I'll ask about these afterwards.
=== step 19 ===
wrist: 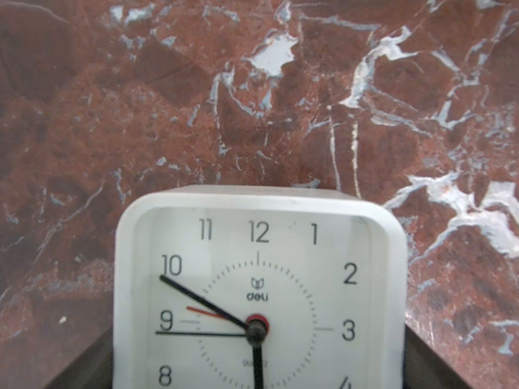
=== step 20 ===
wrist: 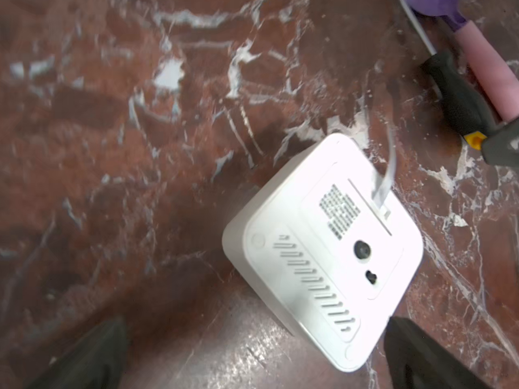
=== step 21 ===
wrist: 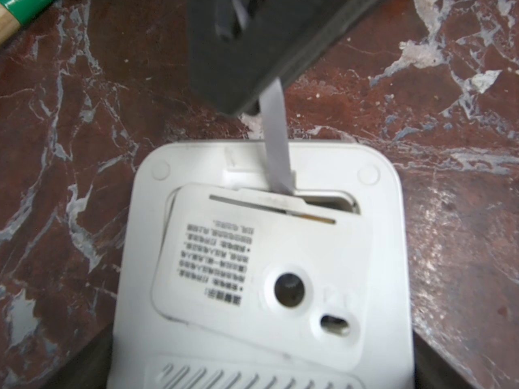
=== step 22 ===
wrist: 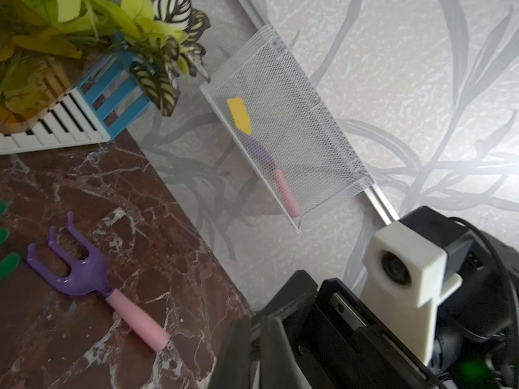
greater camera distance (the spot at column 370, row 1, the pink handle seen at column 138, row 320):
The spot at column 370, row 1.
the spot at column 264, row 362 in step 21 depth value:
0.075 m.
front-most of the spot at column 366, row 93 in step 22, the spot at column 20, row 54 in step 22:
The spot at column 20, row 54 in step 22.
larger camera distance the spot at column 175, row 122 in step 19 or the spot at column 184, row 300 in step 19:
The spot at column 175, row 122 in step 19.
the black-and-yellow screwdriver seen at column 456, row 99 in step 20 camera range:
0.231 m.
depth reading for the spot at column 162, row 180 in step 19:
0.118 m.
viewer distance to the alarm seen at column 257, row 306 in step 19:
0.089 m.
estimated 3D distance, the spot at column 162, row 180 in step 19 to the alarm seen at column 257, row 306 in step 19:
0.064 m.
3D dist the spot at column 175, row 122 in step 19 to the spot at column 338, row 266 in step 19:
0.085 m.
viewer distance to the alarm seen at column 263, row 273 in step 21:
0.078 m.
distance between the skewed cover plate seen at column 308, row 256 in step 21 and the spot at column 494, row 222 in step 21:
0.102 m.
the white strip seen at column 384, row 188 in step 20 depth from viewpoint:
0.153 m.
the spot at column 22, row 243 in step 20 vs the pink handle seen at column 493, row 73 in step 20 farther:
The pink handle seen at column 493, row 73 in step 20.
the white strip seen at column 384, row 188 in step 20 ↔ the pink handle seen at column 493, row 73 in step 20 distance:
0.212 m.
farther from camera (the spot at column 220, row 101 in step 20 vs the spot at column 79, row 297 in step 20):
The spot at column 220, row 101 in step 20.
